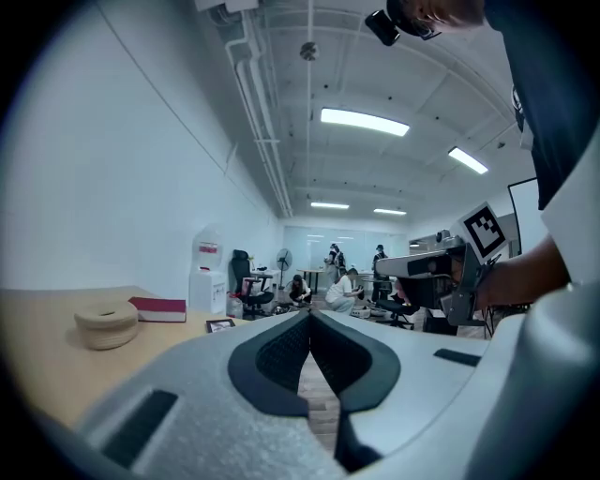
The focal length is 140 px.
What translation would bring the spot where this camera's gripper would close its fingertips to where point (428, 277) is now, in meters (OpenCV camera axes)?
(0.173, 0.001, 0.055)

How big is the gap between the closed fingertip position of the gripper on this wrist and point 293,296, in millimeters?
3141

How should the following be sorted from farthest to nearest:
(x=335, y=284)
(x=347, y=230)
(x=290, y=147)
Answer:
(x=347, y=230) > (x=290, y=147) > (x=335, y=284)

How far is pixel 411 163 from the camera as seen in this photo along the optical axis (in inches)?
116.77

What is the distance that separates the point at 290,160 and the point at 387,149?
2.491 m

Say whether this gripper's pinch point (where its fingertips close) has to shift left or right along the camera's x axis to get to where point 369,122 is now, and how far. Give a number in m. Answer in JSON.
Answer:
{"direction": "right", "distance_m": 0.831}

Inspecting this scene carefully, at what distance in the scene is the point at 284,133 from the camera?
2.529 m

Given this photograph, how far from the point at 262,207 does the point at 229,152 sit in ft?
5.929

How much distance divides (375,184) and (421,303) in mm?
5003

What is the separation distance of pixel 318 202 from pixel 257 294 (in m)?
3.497

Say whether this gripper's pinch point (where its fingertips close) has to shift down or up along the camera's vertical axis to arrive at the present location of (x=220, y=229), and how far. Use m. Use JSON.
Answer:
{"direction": "up", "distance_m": 0.187}

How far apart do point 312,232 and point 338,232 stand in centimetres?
92.2

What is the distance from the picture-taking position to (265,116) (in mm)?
1403

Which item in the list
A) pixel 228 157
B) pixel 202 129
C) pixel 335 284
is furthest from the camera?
pixel 335 284

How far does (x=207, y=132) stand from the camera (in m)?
1.181

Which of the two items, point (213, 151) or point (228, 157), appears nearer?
point (213, 151)

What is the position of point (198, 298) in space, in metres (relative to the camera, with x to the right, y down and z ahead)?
(-1.093, 0.593, 1.194)

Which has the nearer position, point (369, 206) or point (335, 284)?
point (335, 284)

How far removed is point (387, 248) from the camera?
15.415ft

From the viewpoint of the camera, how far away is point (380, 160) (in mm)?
3177

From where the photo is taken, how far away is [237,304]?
5.733 ft

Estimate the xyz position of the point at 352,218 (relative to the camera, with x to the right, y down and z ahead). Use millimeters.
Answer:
(1694, -794, 4916)

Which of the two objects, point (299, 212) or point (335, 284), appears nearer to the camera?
point (335, 284)

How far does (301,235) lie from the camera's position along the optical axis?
4.921 metres

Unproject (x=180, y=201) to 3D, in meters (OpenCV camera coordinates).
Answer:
(-1.159, -0.373, 1.046)

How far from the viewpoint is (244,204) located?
2.447m

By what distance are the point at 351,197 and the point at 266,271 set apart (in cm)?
389.7
